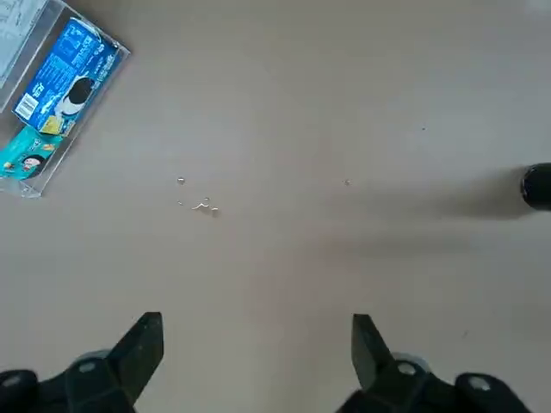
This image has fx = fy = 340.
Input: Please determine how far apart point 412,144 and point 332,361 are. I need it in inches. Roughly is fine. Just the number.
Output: 17
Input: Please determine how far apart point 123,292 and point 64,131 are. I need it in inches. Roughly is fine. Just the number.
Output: 12
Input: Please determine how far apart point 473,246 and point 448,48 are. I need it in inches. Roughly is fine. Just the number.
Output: 14
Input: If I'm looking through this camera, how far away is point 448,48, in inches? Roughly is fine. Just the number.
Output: 22
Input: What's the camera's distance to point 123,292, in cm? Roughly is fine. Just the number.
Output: 63
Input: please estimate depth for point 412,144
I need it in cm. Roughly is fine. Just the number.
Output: 59
